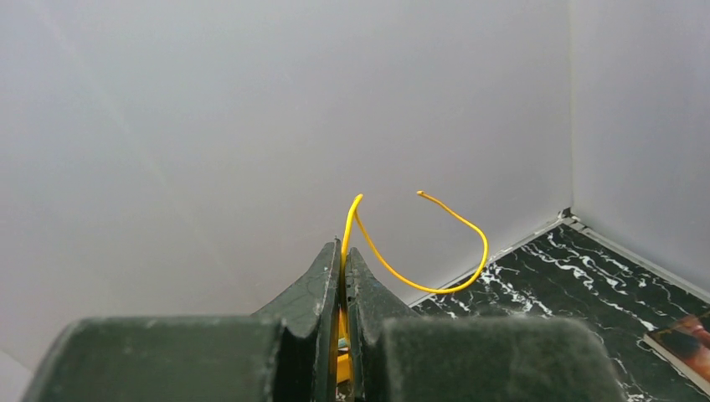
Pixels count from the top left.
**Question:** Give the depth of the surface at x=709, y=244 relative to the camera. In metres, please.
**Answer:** 0.637m

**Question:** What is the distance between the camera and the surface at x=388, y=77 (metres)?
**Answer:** 0.653m

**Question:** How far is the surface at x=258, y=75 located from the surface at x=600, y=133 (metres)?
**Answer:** 0.699m

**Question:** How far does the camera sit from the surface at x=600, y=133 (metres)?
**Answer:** 0.752m

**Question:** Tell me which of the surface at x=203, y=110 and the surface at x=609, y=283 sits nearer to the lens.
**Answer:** the surface at x=203, y=110

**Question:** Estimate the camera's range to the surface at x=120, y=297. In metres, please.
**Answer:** 0.658m

